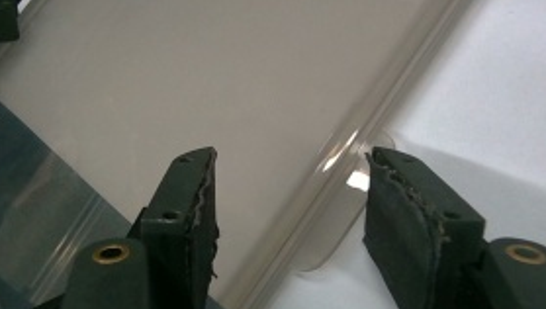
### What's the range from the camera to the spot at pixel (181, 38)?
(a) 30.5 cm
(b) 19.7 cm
(b) 19.7 cm

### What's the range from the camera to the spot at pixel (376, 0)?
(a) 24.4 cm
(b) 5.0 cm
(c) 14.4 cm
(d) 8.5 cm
(c) 14.4 cm

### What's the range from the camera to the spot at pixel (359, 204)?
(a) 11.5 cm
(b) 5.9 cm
(a) 11.5 cm

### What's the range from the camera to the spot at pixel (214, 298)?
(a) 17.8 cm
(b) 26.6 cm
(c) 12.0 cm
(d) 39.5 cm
(c) 12.0 cm

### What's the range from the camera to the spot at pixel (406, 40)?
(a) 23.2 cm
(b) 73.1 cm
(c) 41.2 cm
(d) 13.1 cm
(d) 13.1 cm

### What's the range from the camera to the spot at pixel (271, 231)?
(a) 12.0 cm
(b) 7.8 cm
(a) 12.0 cm

